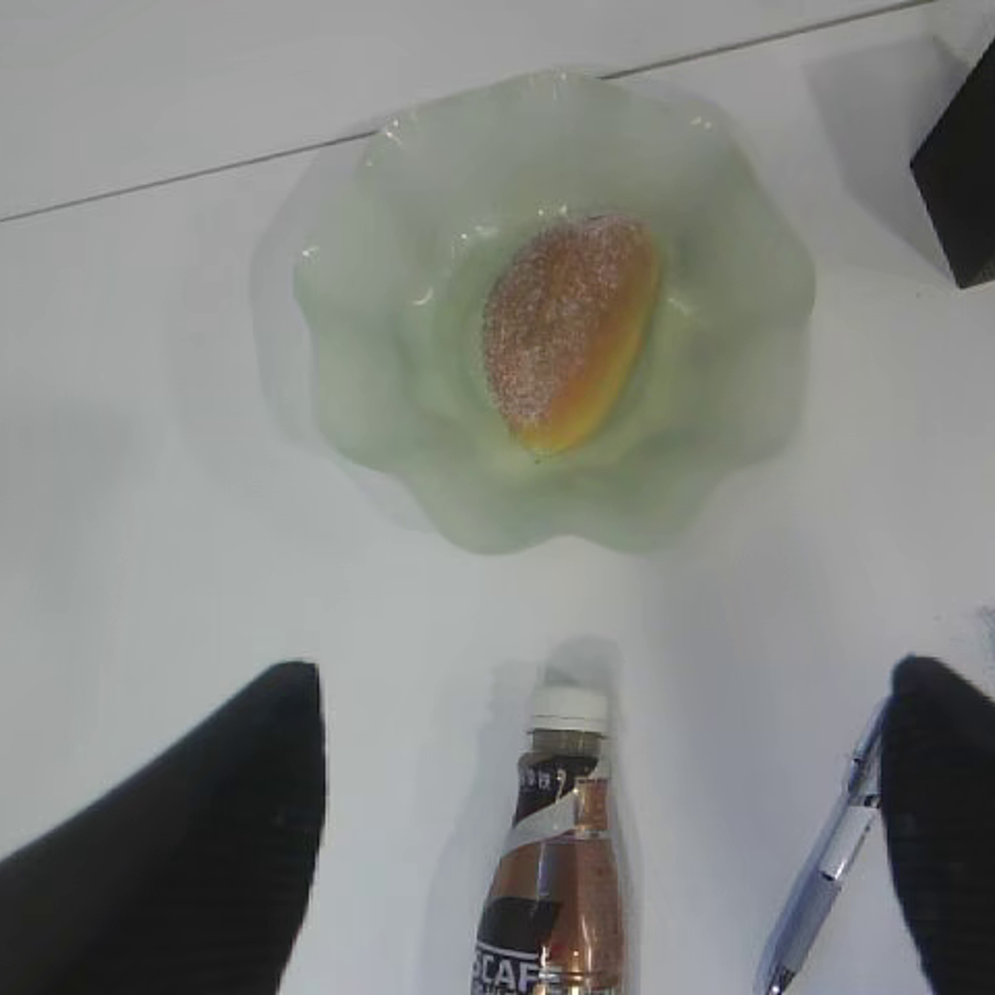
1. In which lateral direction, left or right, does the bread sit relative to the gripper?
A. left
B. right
A
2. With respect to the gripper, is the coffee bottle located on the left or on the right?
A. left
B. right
A
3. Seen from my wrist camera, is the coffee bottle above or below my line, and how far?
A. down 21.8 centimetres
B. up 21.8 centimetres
A
